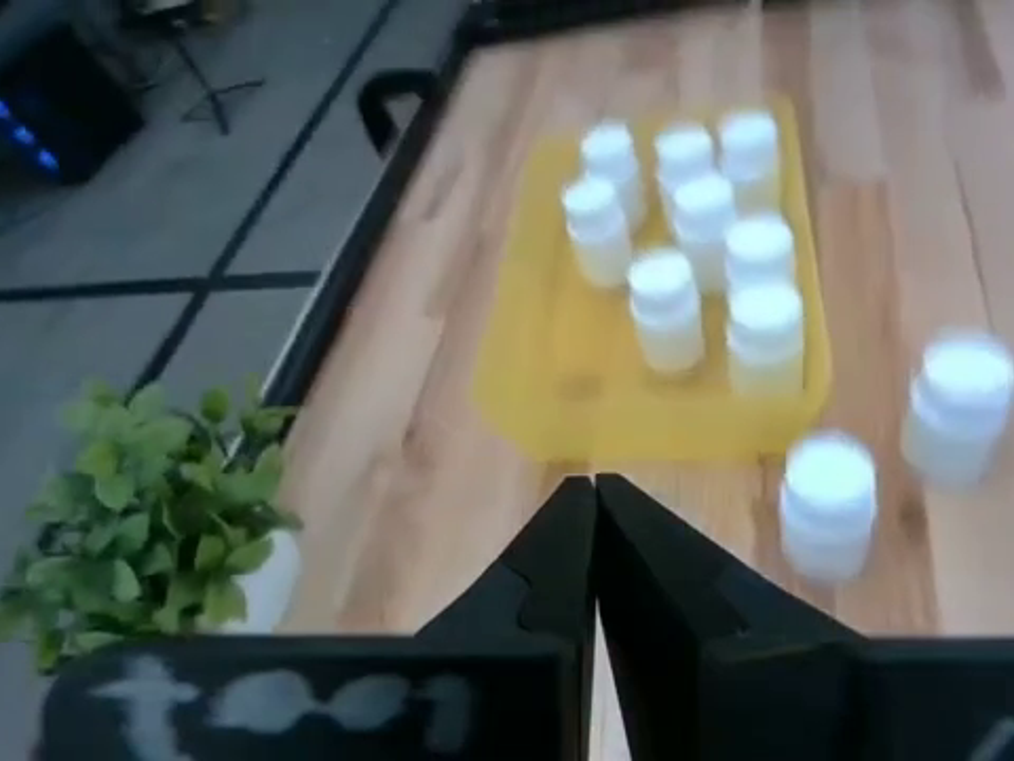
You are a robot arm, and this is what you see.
The bottle at pixel (831, 506) is roughly 3.8 cm across.
The cap at pixel (759, 239) is roughly 3.4 cm across.
Of the pair the cap at pixel (759, 239) and the bottle at pixel (831, 506), the one farther out is the cap.
